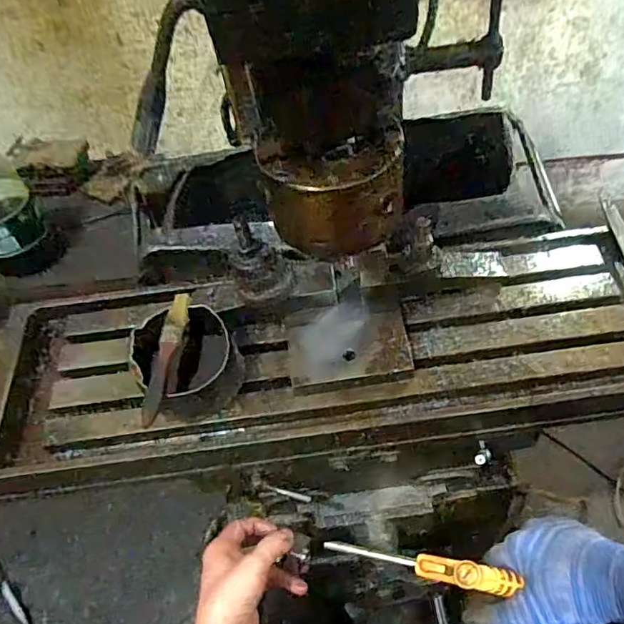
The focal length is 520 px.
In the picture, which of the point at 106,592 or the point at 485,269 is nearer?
the point at 485,269

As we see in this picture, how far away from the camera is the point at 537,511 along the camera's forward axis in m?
1.10

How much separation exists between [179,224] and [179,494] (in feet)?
2.94

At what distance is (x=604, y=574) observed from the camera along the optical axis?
0.31 m

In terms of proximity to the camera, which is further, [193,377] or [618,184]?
[618,184]

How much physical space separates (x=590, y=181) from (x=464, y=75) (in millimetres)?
616

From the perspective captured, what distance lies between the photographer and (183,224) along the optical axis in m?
0.74

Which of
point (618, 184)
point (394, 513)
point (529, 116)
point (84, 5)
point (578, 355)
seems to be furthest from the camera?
point (618, 184)

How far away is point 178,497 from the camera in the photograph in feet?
4.52

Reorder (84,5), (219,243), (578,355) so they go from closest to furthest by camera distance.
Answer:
(578,355) → (219,243) → (84,5)

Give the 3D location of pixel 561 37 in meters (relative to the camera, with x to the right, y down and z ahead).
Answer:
(0.705, -0.748, 1.552)

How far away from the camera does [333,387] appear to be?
0.54 metres

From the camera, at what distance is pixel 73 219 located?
1.45 metres

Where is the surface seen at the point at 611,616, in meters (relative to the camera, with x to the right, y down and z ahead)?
(0.200, 0.202, 0.300)

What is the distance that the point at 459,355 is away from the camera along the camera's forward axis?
556 mm

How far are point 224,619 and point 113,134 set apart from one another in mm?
1621

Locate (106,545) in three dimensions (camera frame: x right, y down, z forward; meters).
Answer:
(-0.525, 0.607, 1.311)

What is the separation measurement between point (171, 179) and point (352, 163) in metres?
0.44

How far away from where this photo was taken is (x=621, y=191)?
190.6 centimetres

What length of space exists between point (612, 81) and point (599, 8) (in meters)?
0.23

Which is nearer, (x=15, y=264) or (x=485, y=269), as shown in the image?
(x=485, y=269)

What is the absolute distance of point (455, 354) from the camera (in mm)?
558

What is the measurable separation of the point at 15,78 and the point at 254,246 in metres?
1.44
